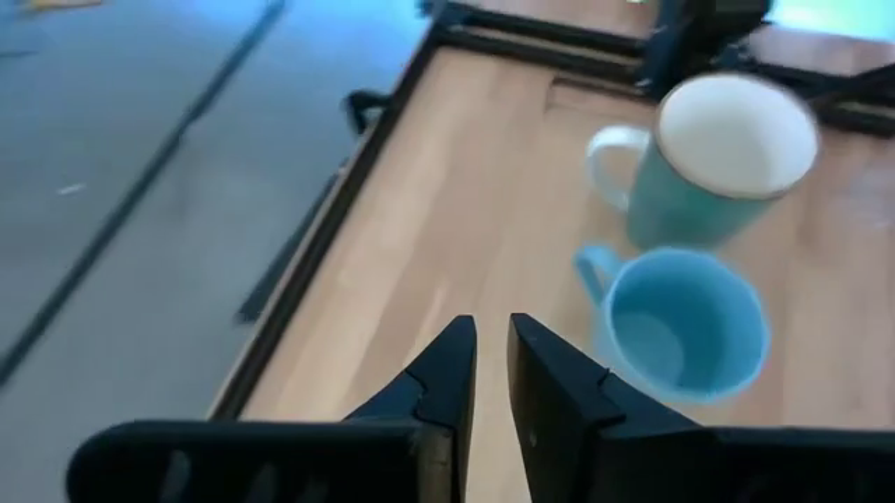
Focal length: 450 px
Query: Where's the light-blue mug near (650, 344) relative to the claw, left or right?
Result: Should be right.
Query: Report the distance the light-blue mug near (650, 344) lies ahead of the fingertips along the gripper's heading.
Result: Roughly 0.201 m ahead of the tips.
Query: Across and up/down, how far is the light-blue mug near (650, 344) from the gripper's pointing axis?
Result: Shift 0.139 m right and 0.124 m down.
